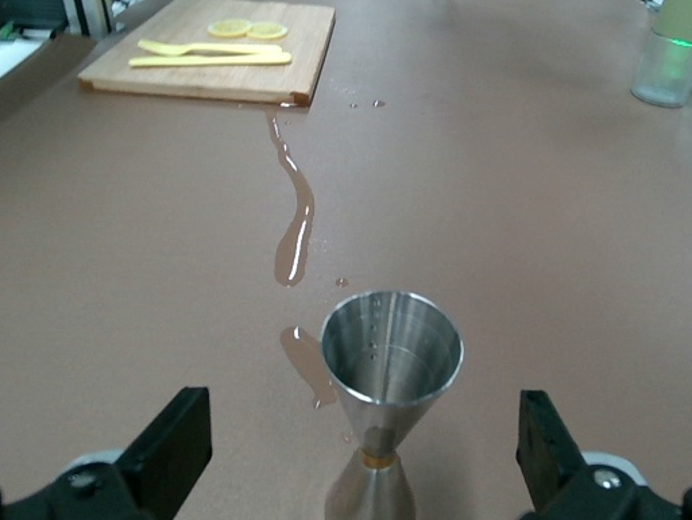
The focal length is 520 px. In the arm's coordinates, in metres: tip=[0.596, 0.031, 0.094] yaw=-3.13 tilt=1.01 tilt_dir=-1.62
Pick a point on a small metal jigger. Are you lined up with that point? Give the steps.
Small metal jigger: pixel (393, 351)
Spot straight below the gripper: (366, 401)
Offset right in the picture ≈ 0.009 m
Offset up in the picture ≈ 0.028 m
Picture right, in the arm's axes = (cos(yaw), sin(yaw)) = (cos(-3.13), sin(-3.13)) = (-1.000, -0.012)
Picture up, in the arm's axes = (-sin(yaw), cos(yaw)) = (0.012, -1.000)
Move = offset right × picture right + offset up × picture up = 0.009 × (-1.000, -0.012) + 0.028 × (0.012, -1.000) = (-0.009, -0.028) m
New position = tip + move = (0.596, 0.031) + (-0.009, -0.028) = (0.587, 0.003) m
Length of the move = √((-0.009)² + (-0.028)²) = 0.029 m
Lined up (within 0.02 m)? 0.029 ≥ 0.02, so no
